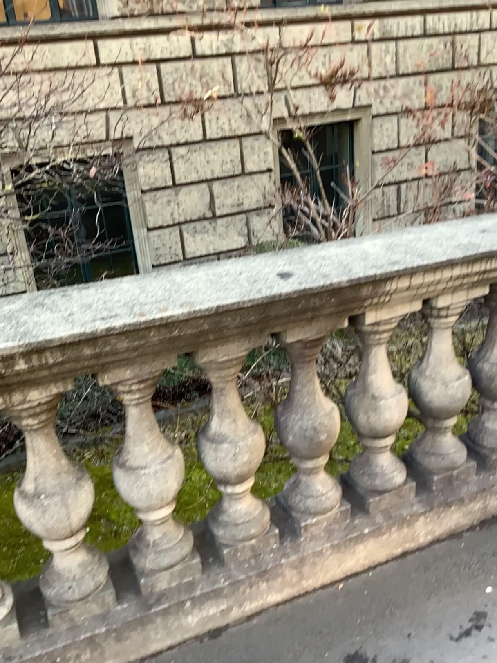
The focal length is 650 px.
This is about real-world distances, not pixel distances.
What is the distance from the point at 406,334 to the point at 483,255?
35 cm

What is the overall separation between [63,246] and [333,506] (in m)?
1.87

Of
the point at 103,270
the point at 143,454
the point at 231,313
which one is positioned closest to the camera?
the point at 231,313

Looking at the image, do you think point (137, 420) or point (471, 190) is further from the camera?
point (471, 190)

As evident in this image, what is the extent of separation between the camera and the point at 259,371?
3.12 metres

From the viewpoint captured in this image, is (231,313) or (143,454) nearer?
(231,313)

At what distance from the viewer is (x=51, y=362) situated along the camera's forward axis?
1.45 metres

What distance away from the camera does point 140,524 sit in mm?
1874

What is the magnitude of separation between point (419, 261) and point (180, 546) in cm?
106

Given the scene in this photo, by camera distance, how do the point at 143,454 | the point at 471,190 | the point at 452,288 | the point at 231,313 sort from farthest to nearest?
the point at 471,190 > the point at 452,288 > the point at 143,454 > the point at 231,313

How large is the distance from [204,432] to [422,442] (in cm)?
81

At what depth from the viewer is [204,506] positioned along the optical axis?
2223 mm

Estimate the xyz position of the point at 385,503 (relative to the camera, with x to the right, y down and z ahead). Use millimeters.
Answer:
(451, 565, 2143)

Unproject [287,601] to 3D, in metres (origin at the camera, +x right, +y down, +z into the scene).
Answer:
(0.12, 0.84, 2.04)

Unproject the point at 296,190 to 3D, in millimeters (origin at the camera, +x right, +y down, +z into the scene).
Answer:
(196, -575, 2632)

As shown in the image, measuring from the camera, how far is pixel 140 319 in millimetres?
1473

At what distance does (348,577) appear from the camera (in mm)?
2125

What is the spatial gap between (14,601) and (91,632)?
0.23 m

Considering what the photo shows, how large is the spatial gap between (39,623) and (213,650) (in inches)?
20.0

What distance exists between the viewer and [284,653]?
1.87 m

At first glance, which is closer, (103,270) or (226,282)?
(226,282)

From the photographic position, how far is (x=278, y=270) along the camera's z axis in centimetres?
170

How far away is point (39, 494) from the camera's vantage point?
165 cm
